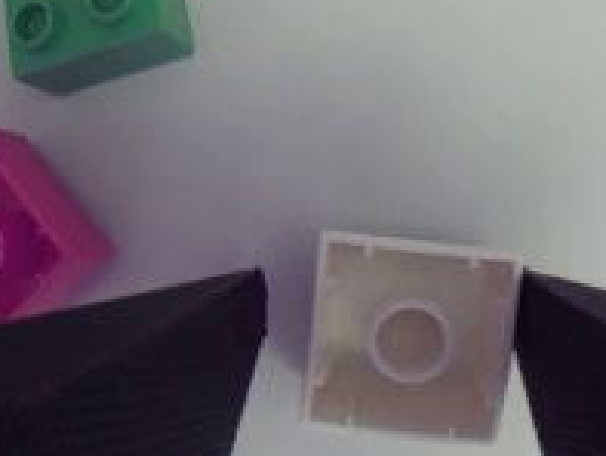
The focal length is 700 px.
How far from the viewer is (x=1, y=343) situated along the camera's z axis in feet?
0.244

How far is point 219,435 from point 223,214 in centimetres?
4.3

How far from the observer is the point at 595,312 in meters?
0.085

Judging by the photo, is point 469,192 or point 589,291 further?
point 469,192

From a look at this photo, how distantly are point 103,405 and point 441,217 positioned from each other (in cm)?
7.7

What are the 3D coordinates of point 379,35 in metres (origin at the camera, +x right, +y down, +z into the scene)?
(0.014, -0.036, 0.129)

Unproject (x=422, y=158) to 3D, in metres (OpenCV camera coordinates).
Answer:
(0.022, -0.013, 0.128)

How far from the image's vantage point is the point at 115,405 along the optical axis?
74 millimetres

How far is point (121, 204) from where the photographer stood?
137mm

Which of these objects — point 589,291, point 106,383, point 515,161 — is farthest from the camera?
point 515,161

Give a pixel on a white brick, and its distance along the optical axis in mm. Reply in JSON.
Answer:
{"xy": [410, 334], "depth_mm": 109}

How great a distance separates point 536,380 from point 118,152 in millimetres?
89

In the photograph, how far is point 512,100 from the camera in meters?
0.126

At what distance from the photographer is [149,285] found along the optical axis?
0.448 feet

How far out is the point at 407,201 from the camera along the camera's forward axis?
129 millimetres

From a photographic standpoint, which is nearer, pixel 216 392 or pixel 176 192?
pixel 216 392

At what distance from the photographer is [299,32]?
0.131m

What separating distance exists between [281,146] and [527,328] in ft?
0.185
